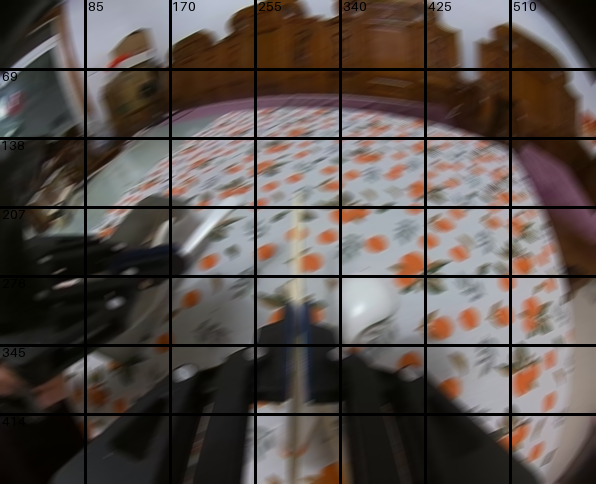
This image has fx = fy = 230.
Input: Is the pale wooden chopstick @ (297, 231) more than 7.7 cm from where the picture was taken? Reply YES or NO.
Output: YES
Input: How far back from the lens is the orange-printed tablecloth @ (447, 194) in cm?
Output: The picture puts the orange-printed tablecloth @ (447, 194) at a depth of 26.6 cm.
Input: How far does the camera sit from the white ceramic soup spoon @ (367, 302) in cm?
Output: Measured from the camera, the white ceramic soup spoon @ (367, 302) is 17.7 cm away.
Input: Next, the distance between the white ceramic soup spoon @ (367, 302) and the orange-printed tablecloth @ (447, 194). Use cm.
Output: The actual distance between the white ceramic soup spoon @ (367, 302) and the orange-printed tablecloth @ (447, 194) is close to 21.7 cm.
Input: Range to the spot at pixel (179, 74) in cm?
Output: The picture puts the spot at pixel (179, 74) at a depth of 125.0 cm.
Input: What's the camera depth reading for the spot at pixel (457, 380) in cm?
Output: In camera coordinates, the spot at pixel (457, 380) has a depth of 13.3 cm.
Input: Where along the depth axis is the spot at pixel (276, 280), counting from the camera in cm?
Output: The spot at pixel (276, 280) appears at a camera distance of 22.4 cm.
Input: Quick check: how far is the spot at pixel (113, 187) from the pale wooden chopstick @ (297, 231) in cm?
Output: The direct distance between the spot at pixel (113, 187) and the pale wooden chopstick @ (297, 231) works out to 64.9 cm.
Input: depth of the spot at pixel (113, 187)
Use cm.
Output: The picture puts the spot at pixel (113, 187) at a depth of 48.9 cm.
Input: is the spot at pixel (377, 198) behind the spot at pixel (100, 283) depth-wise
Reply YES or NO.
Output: YES
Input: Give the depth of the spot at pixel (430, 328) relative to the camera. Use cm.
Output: From the viewpoint of this photo, the spot at pixel (430, 328) is 16.8 cm away.
